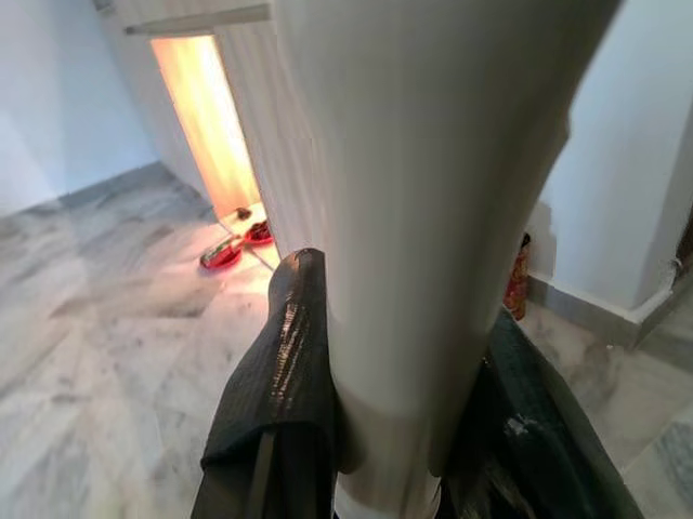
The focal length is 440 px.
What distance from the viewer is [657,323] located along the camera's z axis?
39.59 inches

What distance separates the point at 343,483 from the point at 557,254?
106.1cm

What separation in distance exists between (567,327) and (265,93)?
0.87m

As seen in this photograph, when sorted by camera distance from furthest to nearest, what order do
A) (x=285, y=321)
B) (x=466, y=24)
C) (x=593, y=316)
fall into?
1. (x=593, y=316)
2. (x=285, y=321)
3. (x=466, y=24)

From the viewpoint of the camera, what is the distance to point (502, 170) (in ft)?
0.17

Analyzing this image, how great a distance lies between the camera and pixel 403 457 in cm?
6.6

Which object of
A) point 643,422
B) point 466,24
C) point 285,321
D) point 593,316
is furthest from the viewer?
point 593,316

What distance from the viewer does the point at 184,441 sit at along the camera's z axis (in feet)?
3.19

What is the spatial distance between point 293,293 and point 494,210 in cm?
3.8

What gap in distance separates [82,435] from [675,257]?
4.571 ft

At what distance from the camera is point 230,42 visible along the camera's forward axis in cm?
93.4

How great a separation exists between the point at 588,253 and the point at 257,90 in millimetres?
789

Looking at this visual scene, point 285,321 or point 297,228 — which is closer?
point 285,321

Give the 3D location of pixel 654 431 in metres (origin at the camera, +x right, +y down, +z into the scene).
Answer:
(0.561, 0.324, 0.824)

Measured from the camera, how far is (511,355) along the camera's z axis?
61 millimetres

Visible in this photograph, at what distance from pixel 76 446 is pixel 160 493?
11.19 inches

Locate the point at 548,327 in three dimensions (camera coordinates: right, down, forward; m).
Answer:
(0.473, 0.167, 1.068)

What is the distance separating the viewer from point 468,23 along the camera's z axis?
4.6 centimetres

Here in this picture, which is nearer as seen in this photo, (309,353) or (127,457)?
(309,353)

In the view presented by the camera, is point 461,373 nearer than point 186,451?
Yes

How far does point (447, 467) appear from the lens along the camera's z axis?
0.233 feet

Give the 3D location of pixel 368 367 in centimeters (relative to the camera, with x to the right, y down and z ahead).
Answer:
(0.2, 1.4, 5.8)

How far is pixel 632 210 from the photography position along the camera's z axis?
2.750ft
